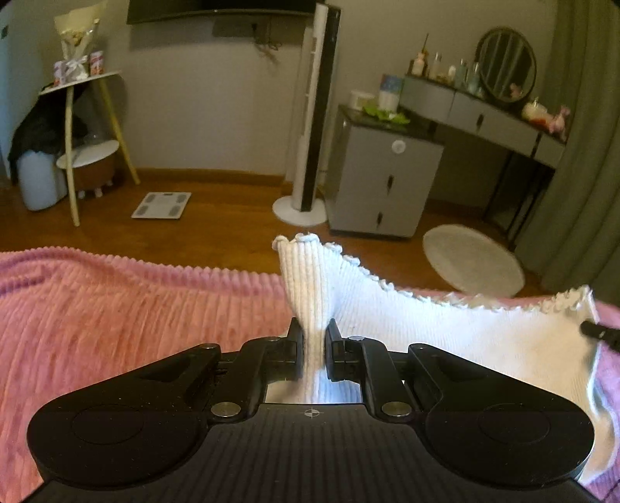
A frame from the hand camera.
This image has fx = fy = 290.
1. Depth of the pink blanket near column 116, row 310 from the viewer?
0.25 metres
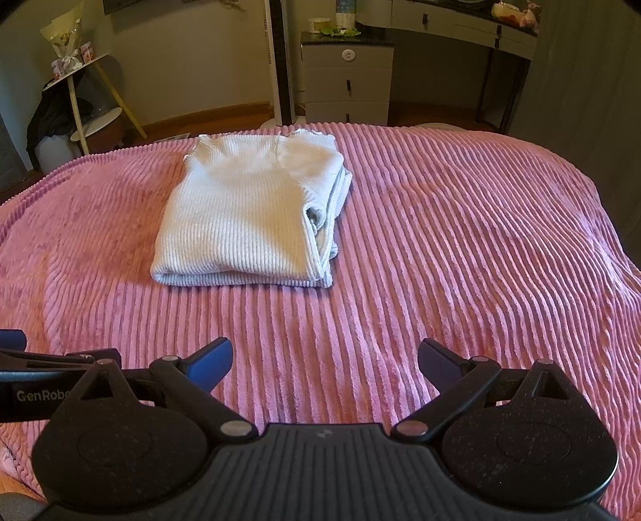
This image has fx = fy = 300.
2. Depth of the folded white sweater near column 248, row 213 from the viewer?
0.29 metres
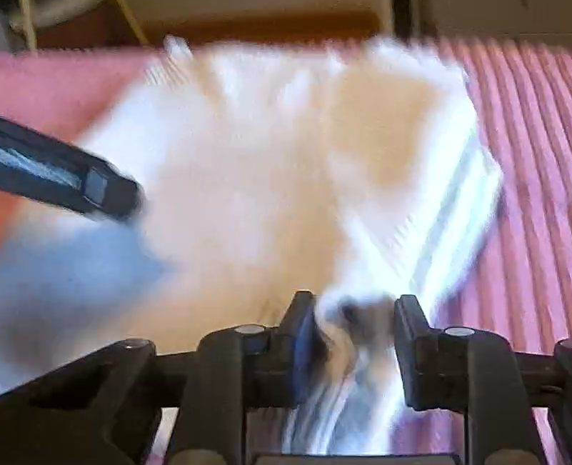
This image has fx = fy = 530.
3. Depth of pixel column 543, row 326 from the viewer?
0.20 metres
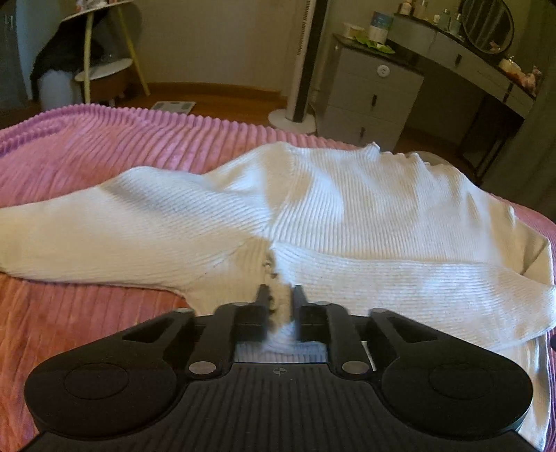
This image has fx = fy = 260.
4. Depth of pixel column 304, row 46 from the viewer?
0.98 metres
